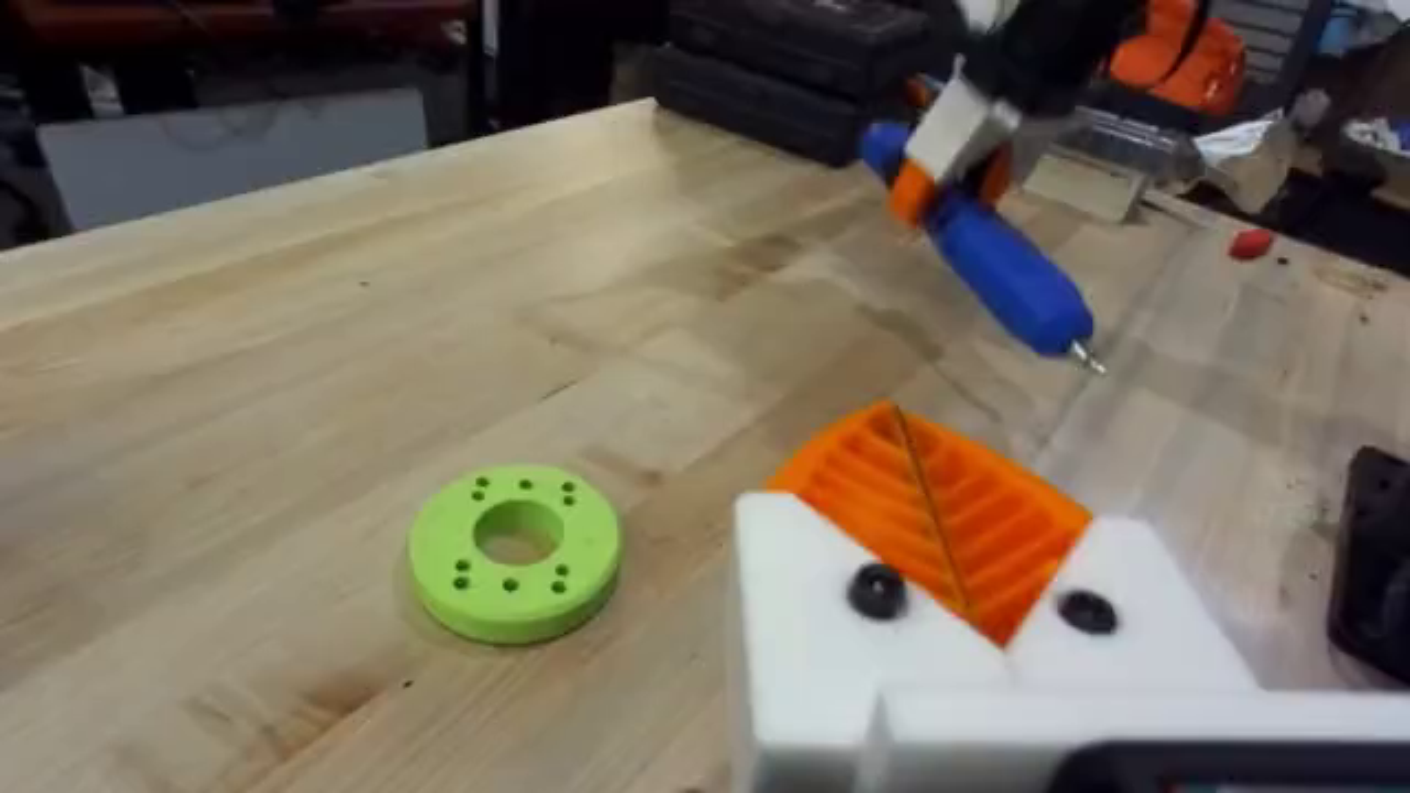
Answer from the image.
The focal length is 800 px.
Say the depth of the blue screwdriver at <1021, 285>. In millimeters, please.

It's roughly 442 millimeters from the lens.

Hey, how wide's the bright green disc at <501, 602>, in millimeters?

I'd put it at 85 millimeters.

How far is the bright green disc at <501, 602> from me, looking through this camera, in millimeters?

It's 314 millimeters away.

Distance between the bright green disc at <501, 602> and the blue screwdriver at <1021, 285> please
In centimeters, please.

The distance is about 31.9 centimeters.

